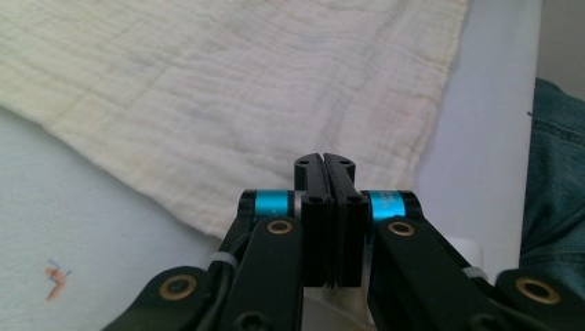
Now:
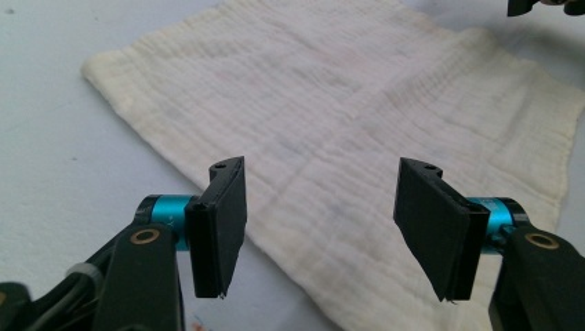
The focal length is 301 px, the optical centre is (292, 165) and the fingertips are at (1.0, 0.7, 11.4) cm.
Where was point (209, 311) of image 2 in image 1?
[67, 251]
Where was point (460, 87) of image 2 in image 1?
out of view
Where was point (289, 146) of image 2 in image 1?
[139, 60]
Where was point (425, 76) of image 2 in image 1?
out of view
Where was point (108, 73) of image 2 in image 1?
out of view
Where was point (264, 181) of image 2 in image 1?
[107, 99]
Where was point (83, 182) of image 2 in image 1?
out of view
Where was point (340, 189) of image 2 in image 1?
[197, 92]
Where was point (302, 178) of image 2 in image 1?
[155, 90]
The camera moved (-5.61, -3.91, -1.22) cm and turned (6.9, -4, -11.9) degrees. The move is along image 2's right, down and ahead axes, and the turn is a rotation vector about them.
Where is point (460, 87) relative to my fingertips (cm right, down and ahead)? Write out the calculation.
In image 1: out of view, so can't triangulate
Estimated depth ≈ 24.4 cm
Right of the camera = (x - centre x) · depth / focal length = (460 - 292) · 24.4 / 301 = 13.6 cm
Down from the camera = (y - centre y) · depth / focal length = (87 - 165) · 24.4 / 301 = -6.3 cm
Offset = (right, down, depth) - fingertips = (13.6, -6.3, 24.4) - (1.0, 0.7, 11.4) = (12.6, -7.0, 13.0) cm
Would the fingertips close on that exact spot? no
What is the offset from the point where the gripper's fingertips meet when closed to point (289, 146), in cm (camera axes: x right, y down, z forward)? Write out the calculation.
In image 1: (139, 60)
Lens distortion: small
Corrected for the turn = (139, 60) rotated by (-6.9, 4, 11.9) degrees = (189, 77)
Disparity in x = 189 - 289 = -100 px
Pixels from centre = 189 - 292 = -103 px
Depth = (focal length · move right - pixels from centre · move ahead) / disparity = (301 · (-5.61) - (-103) · (-1.22)) / (-100) = (-1688.61 - 125.66) / (-100) = -1814.27 / (-100) = 18.1 cm
Right of the camera = (x - centre x) · depth / focal length = (289 - 292) · 18.1 / 301 = -0.2 cm
Down from the camera = (y - centre y) · depth / focal length = (146 - 165) · 18.1 / 301 = -1.1 cm
Offset = (right, down, depth) - fingertips = (-0.2, -1.1, 18.1) - (1.0, 0.7, 11.4) = (-1.2, -1.8, 6.7) cm
Would the fingertips close on that exact spot? no
